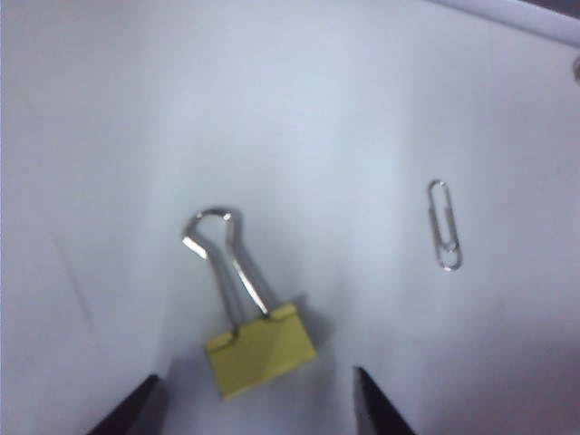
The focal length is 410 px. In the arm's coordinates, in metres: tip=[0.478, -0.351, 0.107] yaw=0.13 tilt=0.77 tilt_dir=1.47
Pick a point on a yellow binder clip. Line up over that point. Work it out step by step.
Yellow binder clip: pixel (265, 346)
Where the gripper would land: (253, 378)
Error right in the picture ≈ 0.003 m
Error up in the picture ≈ 0.008 m
Picture right, in the arm's axes = (cos(yaw), sin(yaw)) = (cos(0.13), sin(0.13)) = (0.992, 0.130)
Picture up, in the arm's axes = (-sin(yaw), cos(yaw)) = (-0.130, 0.992)
Move = error right × picture right + error up × picture up = 0.003 × (0.992, 0.130) + 0.008 × (-0.130, 0.992) = (0.002, 0.008) m
New position = tip + move = (0.478, -0.351) + (0.002, 0.008) = (0.480, -0.343) m
Length of the move = √(0.002² + 0.008²) = 0.008 m
Lined up before the move (within 0.02 m)? 0.008 < 0.02, so yes
